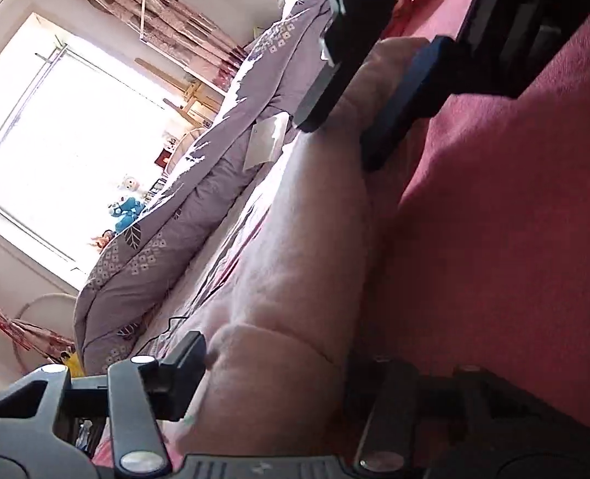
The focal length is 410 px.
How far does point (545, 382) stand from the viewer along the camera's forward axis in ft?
0.294

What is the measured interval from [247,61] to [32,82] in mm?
2600

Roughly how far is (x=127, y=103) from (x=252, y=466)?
335.3 centimetres

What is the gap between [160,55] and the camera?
7.759 ft

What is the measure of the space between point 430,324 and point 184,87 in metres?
2.586

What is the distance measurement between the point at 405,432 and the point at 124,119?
10.937 ft

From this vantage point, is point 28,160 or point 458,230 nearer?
point 458,230

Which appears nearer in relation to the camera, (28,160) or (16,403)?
(16,403)

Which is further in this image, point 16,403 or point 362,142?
point 362,142

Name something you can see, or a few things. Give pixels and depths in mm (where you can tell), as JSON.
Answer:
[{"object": "window", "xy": [61, 153]}, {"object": "fluffy pale pink garment", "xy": [295, 263]}, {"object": "purple patterned quilt", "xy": [181, 196], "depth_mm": 1057}]

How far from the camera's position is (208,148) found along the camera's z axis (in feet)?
3.545

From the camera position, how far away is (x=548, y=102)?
0.474ft

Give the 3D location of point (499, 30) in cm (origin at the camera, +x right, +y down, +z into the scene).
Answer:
(8.0, -8.0, 12.8)

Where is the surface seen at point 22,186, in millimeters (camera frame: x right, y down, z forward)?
(-2212, -447, 2780)

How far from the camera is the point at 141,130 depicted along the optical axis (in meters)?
2.994

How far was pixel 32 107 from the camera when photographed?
106.71 inches

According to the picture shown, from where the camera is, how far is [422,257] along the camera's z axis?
172 mm

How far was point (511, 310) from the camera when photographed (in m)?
0.115
